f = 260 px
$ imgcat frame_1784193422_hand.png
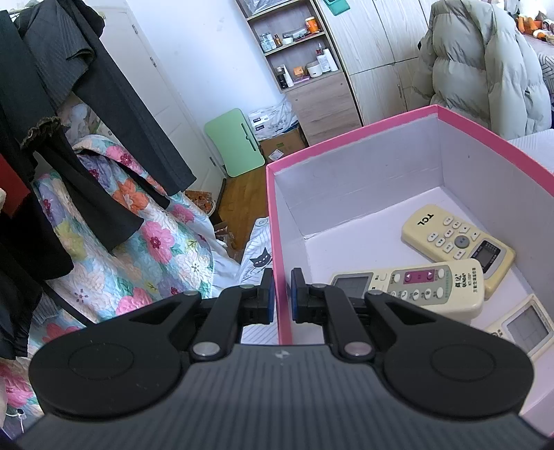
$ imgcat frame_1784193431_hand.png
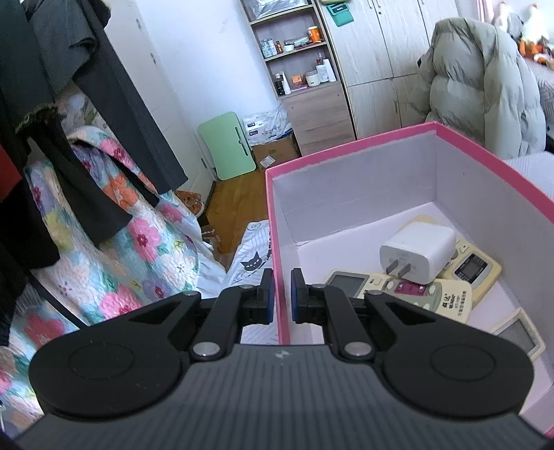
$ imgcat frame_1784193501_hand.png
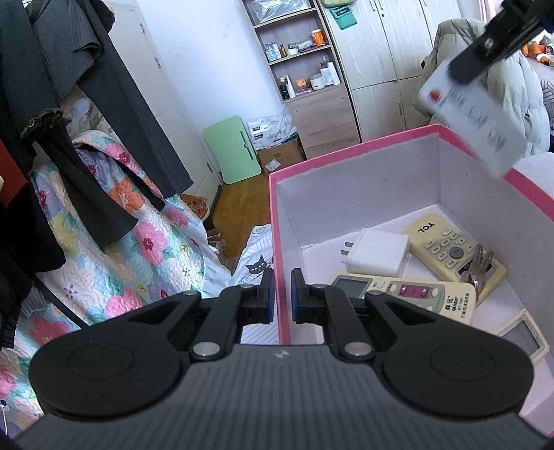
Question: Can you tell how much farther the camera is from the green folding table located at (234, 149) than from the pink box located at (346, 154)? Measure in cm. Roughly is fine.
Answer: approx. 200 centimeters

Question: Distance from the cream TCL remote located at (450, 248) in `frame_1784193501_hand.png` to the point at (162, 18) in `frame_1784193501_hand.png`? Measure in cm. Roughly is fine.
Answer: approx. 240 centimeters

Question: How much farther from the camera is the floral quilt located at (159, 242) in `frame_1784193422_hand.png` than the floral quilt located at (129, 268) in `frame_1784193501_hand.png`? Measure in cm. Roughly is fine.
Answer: 16 centimeters

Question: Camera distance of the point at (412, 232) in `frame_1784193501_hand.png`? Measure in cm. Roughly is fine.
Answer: approx. 25 centimeters

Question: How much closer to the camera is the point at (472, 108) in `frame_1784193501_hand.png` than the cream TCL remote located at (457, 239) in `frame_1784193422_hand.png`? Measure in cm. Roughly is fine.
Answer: 8 centimeters

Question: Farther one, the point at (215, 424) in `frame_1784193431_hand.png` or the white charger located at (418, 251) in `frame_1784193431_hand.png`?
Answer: the white charger located at (418, 251) in `frame_1784193431_hand.png`

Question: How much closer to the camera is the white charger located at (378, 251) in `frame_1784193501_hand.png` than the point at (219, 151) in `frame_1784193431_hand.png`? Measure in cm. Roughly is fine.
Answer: 203 centimeters

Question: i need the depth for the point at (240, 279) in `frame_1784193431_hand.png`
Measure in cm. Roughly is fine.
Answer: approx. 30 centimeters

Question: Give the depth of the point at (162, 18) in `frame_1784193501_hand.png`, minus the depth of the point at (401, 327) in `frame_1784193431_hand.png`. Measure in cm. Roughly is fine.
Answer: 146 centimeters

